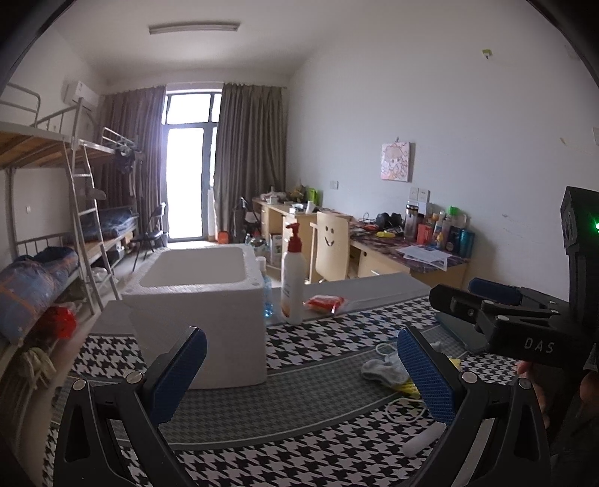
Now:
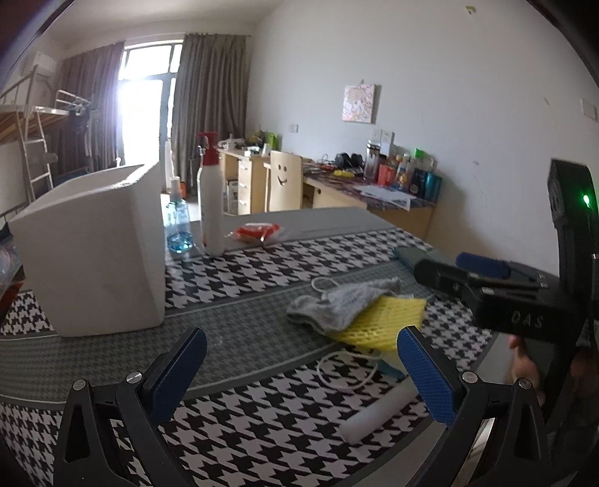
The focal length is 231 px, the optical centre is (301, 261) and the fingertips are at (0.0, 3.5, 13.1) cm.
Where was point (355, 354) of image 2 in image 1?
[410, 399]
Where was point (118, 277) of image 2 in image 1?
[239, 349]
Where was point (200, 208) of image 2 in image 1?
[283, 285]
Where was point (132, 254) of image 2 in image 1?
[255, 334]
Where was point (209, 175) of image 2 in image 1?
[294, 260]
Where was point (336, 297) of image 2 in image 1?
[396, 359]
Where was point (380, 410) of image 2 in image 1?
[427, 435]
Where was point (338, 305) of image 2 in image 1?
[399, 365]
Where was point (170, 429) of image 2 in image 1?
[284, 457]
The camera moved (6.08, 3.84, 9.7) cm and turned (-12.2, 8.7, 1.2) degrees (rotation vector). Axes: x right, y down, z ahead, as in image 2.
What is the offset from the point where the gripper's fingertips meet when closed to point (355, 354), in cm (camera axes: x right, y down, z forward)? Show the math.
In image 1: (410, 399)
Lens distortion: too large to triangulate
Depth ~ 22.0 cm
Right of the camera ~ 5.6 cm
Down from the camera ~ 9.6 cm
Offset = (right, down, depth) - fingertips = (5.6, 9.6, 22.0) - (0.0, 3.5, 13.1) = (5.6, 6.1, 8.9) cm
Between the fingers? no
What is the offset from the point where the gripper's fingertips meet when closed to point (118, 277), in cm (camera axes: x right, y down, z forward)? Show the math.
In image 1: (239, 349)
Lens distortion: too large to triangulate
Depth ~ 16.8 cm
Right of the camera ~ -17.3 cm
Down from the camera ~ 1.5 cm
Offset = (right, down, depth) - fingertips = (-17.3, 1.5, 16.8) - (0.0, 3.5, 13.1) = (-17.3, -2.0, 3.7) cm
Between the fingers? no
